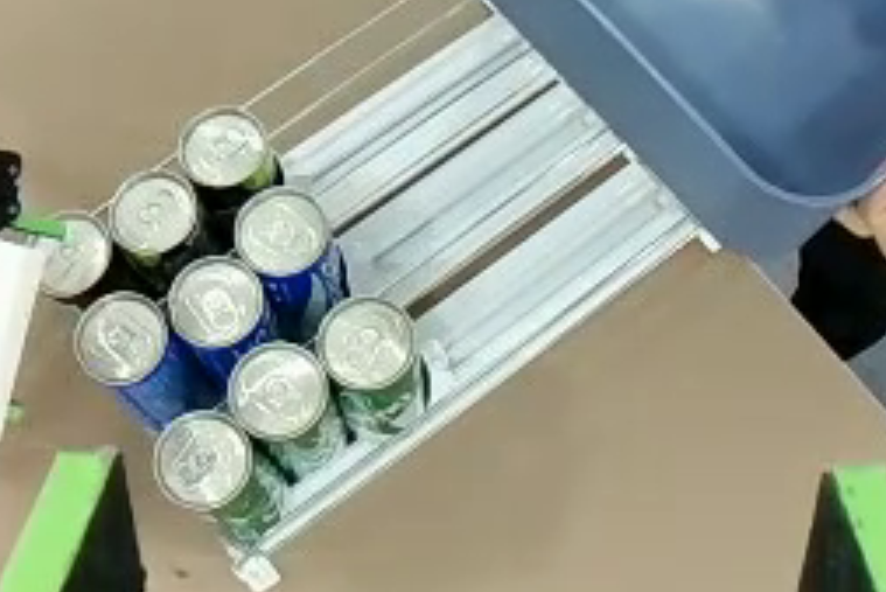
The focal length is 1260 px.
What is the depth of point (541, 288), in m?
0.798
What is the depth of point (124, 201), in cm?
70.2
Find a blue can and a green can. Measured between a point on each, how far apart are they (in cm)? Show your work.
Blue can: at (285, 239), depth ≈ 67.3 cm
Green can: at (369, 352), depth ≈ 64.6 cm
Offset in the image plane ≈ 7.3 cm
Depth offset = 67.3 - 64.6 = 2.7 cm
Straight-line distance = √(offset in the image plane² + depth offset²) = √(7.3² + 2.7²) = 7.8 cm
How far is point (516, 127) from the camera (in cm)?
84.7
